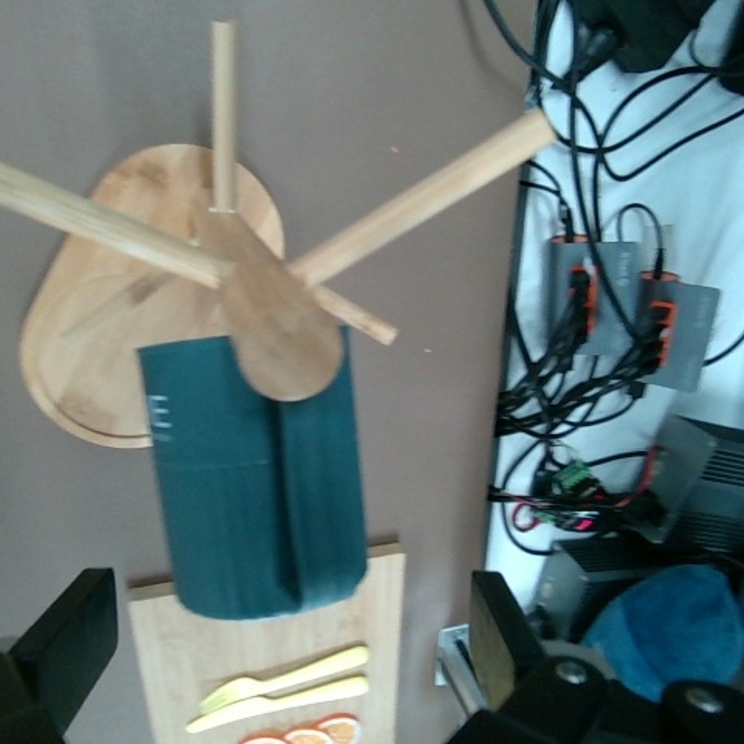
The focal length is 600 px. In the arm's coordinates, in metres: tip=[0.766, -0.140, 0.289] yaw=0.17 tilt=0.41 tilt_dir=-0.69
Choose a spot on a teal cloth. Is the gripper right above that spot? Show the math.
Teal cloth: pixel (251, 473)
Where the gripper would land: (275, 552)
Offset right in the image ~ -0.004 m
Offset up in the image ~ 0.023 m
Image right, in the arm's axes = (cos(yaw), sin(yaw)) = (cos(0.17), sin(0.17)) = (0.986, 0.169)
Image up, in the arm's axes = (-sin(yaw), cos(yaw)) = (-0.169, 0.986)
Move = offset right * image right + offset up * image up = -0.004 * (0.986, 0.169) + 0.023 * (-0.169, 0.986) = (-0.008, 0.022) m
Target = tip + move = (0.766, -0.140) + (-0.008, 0.022) = (0.758, -0.118) m
Distance to move = sqrt((-0.008)**2 + 0.022**2) = 0.023 m
Lined up (within 0.02 m)? 0.023 >= 0.02, so no
